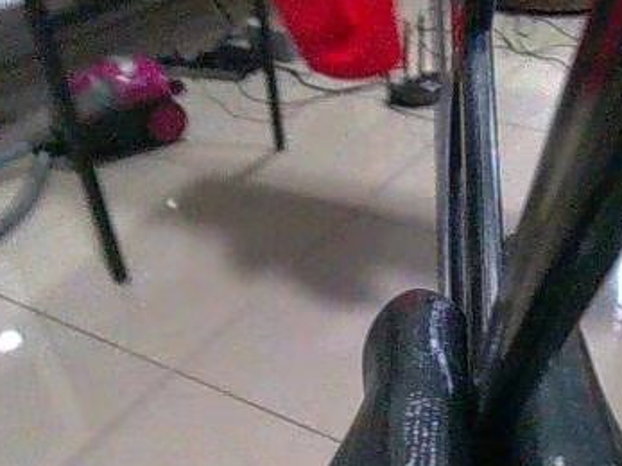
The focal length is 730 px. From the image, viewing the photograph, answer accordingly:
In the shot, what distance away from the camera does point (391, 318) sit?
86 mm

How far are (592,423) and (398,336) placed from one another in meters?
0.024

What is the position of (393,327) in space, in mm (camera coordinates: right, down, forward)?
(10, 11, 83)

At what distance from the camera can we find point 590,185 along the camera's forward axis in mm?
67

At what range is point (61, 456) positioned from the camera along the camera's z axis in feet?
3.571

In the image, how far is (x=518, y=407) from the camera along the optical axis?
0.066 metres

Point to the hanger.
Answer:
(463, 124)

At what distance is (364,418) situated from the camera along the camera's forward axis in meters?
0.072

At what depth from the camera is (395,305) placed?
8.9 centimetres

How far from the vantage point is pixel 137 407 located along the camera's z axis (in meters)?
1.150

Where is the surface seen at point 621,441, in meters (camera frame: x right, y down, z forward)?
(0.029, 0.020, 0.064)

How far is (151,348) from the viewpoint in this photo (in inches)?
49.58

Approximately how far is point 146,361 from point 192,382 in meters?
0.104
